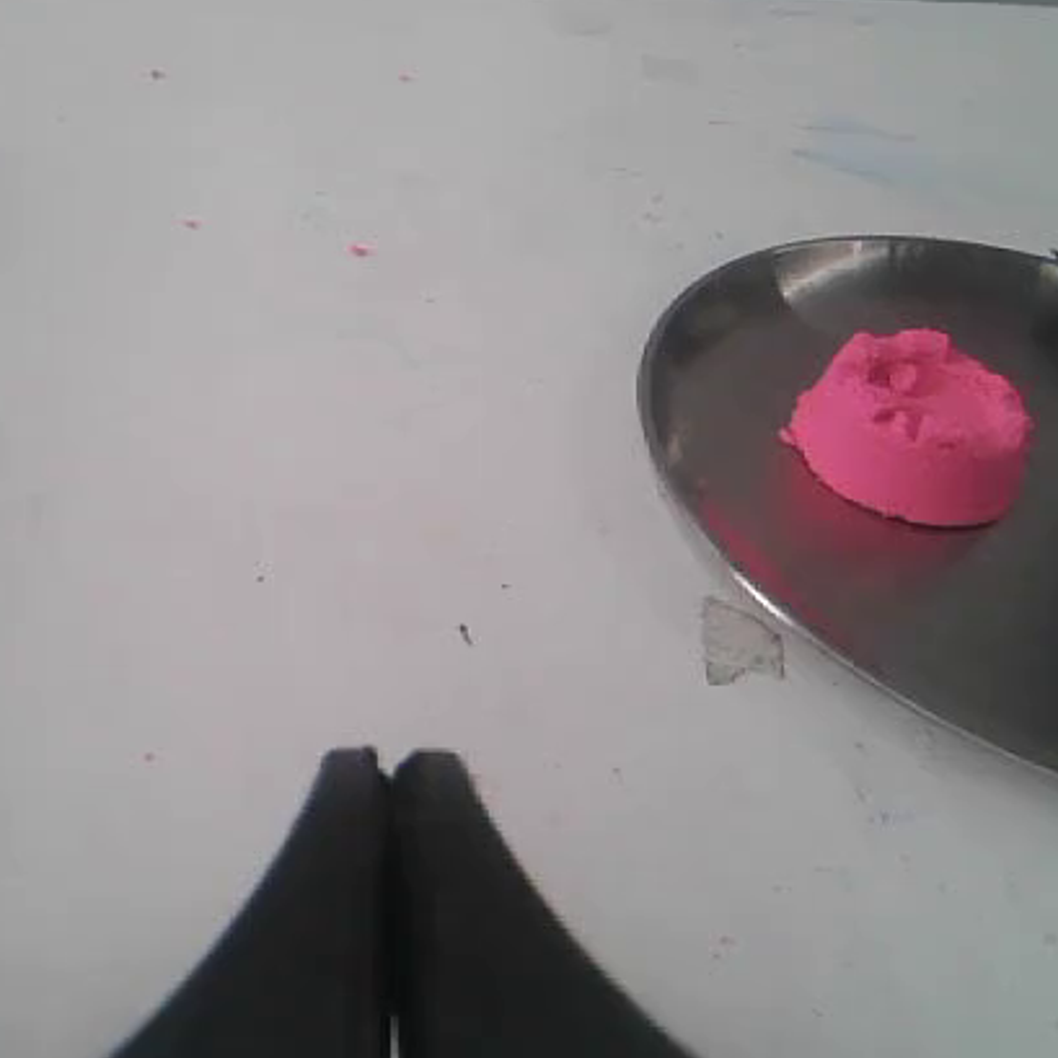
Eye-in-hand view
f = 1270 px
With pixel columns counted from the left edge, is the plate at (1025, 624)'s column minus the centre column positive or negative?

Positive.

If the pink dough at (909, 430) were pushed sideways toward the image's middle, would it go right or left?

Left.

